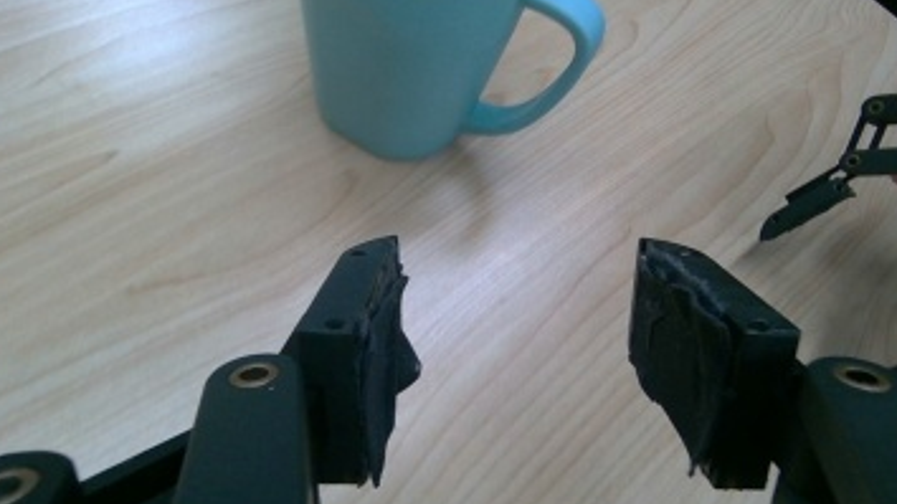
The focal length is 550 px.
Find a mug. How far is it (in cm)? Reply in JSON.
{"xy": [416, 56], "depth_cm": 19.3}
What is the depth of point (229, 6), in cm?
26.7
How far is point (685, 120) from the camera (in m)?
0.307
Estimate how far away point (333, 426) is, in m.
0.077
